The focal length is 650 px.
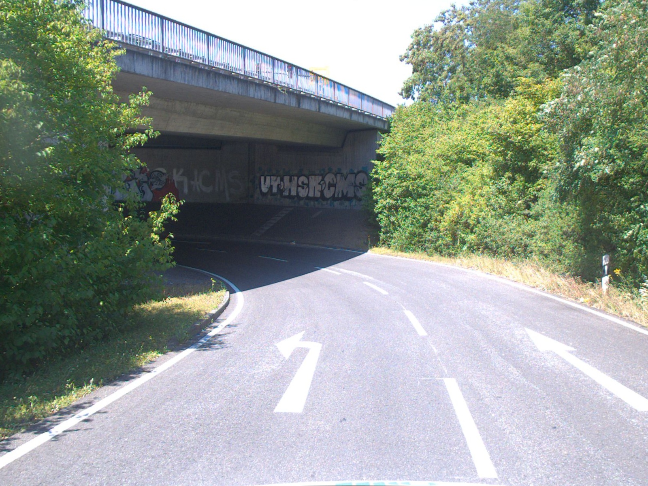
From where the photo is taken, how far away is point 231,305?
1502 centimetres

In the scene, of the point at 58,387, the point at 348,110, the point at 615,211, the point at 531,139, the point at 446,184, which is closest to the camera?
the point at 58,387

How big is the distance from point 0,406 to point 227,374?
93.9 inches

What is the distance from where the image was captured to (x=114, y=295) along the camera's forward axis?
11215 millimetres

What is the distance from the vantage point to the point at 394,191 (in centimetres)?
2920

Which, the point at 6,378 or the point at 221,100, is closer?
the point at 6,378

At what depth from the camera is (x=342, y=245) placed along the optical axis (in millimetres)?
32839

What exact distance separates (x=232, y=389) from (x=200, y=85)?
12.5 m

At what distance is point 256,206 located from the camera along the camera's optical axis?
4334 cm

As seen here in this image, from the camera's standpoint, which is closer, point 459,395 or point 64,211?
point 459,395

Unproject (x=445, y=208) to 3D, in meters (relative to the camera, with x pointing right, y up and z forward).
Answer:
(5.10, 1.36, 27.18)

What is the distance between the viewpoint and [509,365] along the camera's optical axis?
776 cm

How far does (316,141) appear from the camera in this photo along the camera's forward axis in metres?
35.1

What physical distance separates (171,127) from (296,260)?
864 centimetres

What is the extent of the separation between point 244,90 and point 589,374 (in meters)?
15.3

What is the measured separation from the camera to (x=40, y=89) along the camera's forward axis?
7.59 m

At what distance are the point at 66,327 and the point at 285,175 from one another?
35.3 metres

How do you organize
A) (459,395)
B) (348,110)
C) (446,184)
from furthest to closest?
1. (348,110)
2. (446,184)
3. (459,395)

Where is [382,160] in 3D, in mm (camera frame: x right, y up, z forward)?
(3443, 4599, 38099)

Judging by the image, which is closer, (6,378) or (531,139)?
(6,378)

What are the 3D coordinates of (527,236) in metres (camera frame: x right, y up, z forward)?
(6.54, 0.19, 20.71)

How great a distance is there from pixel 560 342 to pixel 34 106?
7.43m

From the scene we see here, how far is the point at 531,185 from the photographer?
927 inches
